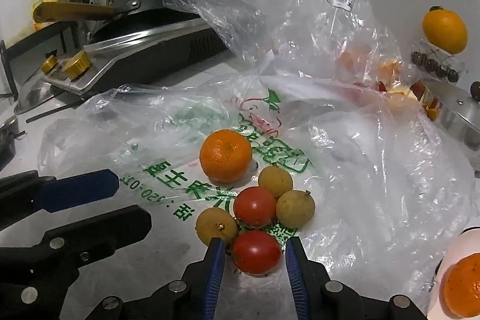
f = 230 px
Pulling the pan at pixel (146,1) to centre it in the picture: is the trailing edge its right or left side?
(A) right
(B) left
(B)
Which way should the pan at pixel (146,1) slide to get closer to the centre of the photo, right or left?
(A) right
(B) left
(A)
